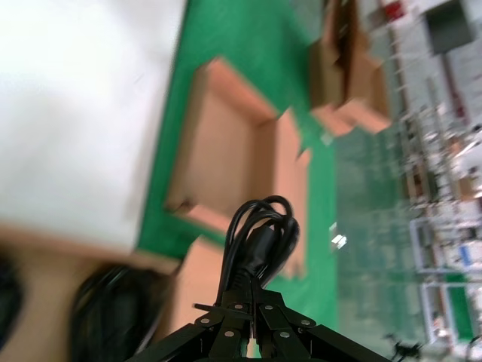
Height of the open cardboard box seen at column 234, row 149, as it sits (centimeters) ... 5.4
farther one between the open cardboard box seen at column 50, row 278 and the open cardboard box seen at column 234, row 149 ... open cardboard box seen at column 234, row 149
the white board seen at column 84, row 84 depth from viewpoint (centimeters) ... 34.5
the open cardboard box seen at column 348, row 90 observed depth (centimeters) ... 73.3
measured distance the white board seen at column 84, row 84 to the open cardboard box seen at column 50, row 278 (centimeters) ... 21.9
